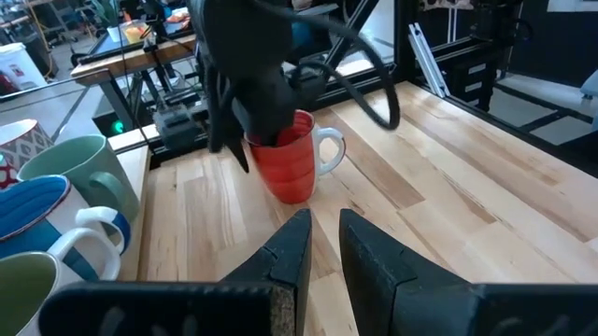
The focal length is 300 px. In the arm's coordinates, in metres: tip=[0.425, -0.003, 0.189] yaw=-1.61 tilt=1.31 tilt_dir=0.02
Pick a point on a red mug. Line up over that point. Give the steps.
Red mug: at (290, 163)
Where the gripper would land: below the picture
Error right in the picture: about -0.046 m
Error up in the picture: about 0.211 m
Picture right, in the arm's axes = (cos(yaw), sin(yaw)) = (cos(-1.61), sin(-1.61)) = (-0.039, -0.999)
Picture up, in the arm's axes = (-sin(yaw), cos(yaw)) = (0.999, -0.039)
Move = error right * picture right + error up * picture up = -0.046 * (-0.039, -0.999) + 0.211 * (0.999, -0.039) = (0.213, 0.038) m
Target = tip + move = (0.425, -0.003) + (0.213, 0.038) = (0.638, 0.035) m
Distance to move = sqrt(0.213^2 + 0.038^2) = 0.216 m
Lined up already (within 0.02 m)? 0.216 >= 0.02, so no
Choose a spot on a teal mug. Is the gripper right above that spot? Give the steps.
Teal mug: at (67, 159)
Where the gripper would land: below the picture
Error right in the picture: about -0.302 m
Error up in the picture: about 0.216 m
Picture right, in the arm's axes = (cos(yaw), sin(yaw)) = (cos(-1.61), sin(-1.61)) = (-0.039, -0.999)
Picture up, in the arm's axes = (-sin(yaw), cos(yaw)) = (0.999, -0.039)
Move = error right * picture right + error up * picture up = -0.302 * (-0.039, -0.999) + 0.216 * (0.999, -0.039) = (0.228, 0.293) m
Target = tip + move = (0.425, -0.003) + (0.228, 0.293) = (0.653, 0.290) m
Distance to move = sqrt(0.228^2 + 0.293^2) = 0.371 m
Lined up (within 0.02 m)? 0.371 >= 0.02, so no
